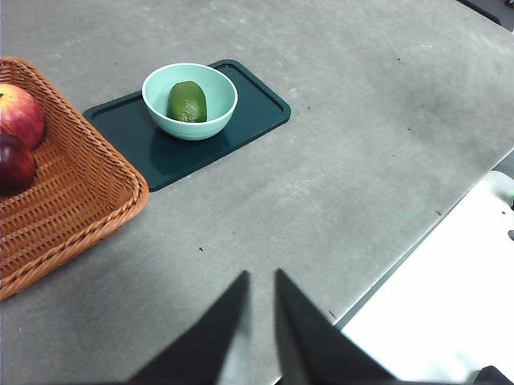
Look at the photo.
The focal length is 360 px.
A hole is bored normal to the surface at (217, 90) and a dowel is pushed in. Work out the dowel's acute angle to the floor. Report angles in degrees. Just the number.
35
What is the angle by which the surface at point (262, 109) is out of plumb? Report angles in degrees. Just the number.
89
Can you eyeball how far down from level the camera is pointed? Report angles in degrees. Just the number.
53
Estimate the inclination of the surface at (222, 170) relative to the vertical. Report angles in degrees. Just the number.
90
